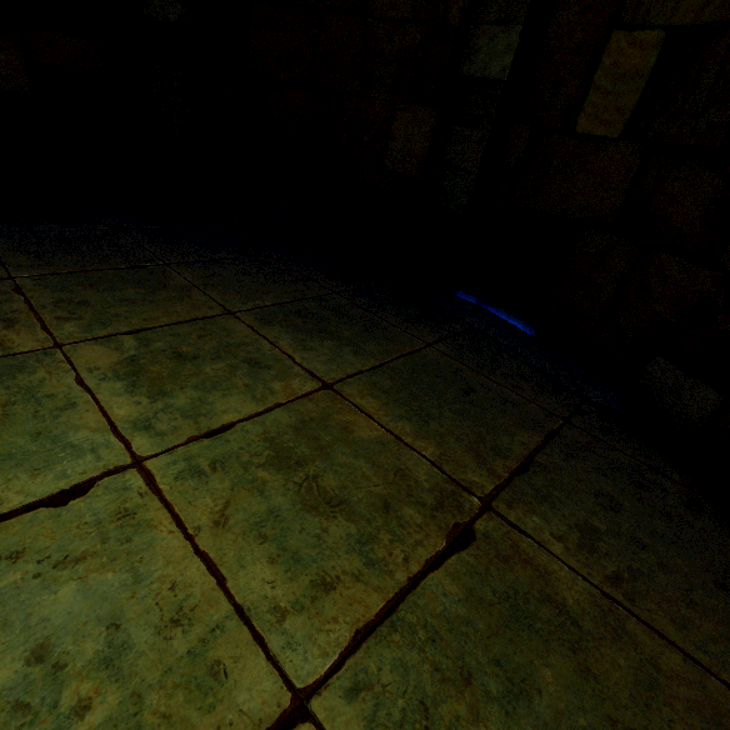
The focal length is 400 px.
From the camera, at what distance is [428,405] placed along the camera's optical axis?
251cm

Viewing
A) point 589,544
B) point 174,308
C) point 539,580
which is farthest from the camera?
point 174,308

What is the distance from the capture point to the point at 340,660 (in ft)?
4.04

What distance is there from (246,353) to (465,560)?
1769mm

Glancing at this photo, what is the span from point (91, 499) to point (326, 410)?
45.6 inches

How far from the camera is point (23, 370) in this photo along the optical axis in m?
2.04

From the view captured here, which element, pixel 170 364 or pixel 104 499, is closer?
pixel 104 499

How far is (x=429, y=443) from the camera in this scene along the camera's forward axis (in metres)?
2.21

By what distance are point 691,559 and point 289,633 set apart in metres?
1.84

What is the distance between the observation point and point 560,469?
2.24 meters

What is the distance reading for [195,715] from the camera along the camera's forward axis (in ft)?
3.44

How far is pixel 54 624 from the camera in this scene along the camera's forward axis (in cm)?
115

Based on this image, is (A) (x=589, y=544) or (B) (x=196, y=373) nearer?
(A) (x=589, y=544)

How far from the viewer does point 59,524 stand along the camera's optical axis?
4.59 feet

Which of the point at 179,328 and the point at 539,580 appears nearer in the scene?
the point at 539,580

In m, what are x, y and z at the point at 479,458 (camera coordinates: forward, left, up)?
(2.18, -0.62, -0.51)

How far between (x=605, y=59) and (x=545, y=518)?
10.6 feet

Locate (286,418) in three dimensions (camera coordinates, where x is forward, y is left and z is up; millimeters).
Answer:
(2142, 423, -288)

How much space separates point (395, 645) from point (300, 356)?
1788 millimetres

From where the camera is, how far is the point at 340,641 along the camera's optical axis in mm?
1276

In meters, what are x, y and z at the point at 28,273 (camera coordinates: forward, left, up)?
(2.96, 2.56, 0.70)

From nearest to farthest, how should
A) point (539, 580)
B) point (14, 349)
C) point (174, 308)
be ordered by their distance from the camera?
point (539, 580)
point (14, 349)
point (174, 308)

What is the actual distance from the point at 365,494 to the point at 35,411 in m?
1.58
